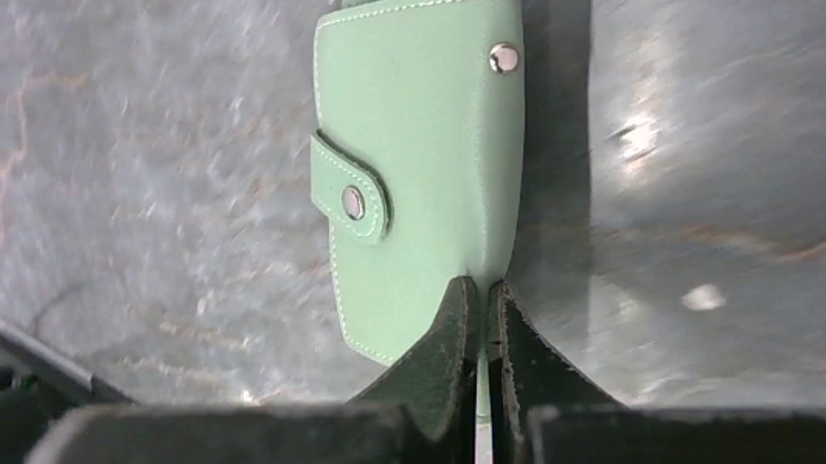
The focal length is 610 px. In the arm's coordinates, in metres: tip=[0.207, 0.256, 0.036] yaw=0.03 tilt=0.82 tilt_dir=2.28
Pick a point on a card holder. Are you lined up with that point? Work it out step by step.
Card holder: pixel (418, 67)
Spot straight below the gripper: (533, 267)
Error right in the image ≈ -0.023 m
Error up in the image ≈ 0.054 m
Image right, in the arm's axes = (cos(yaw), sin(yaw)) = (cos(0.03), sin(0.03)) = (1.000, 0.030)
Image up, in the arm's axes = (-sin(yaw), cos(yaw)) = (-0.030, 1.000)
Move = error right * image right + error up * image up = -0.023 * (1.000, 0.030) + 0.054 * (-0.030, 1.000) = (-0.025, 0.053) m
Target = tip + move = (0.207, 0.256) + (-0.025, 0.053) = (0.182, 0.309) m
Distance to move = sqrt((-0.025)^2 + 0.053^2) = 0.059 m
Lined up (within 0.02 m)? 0.059 >= 0.02, so no
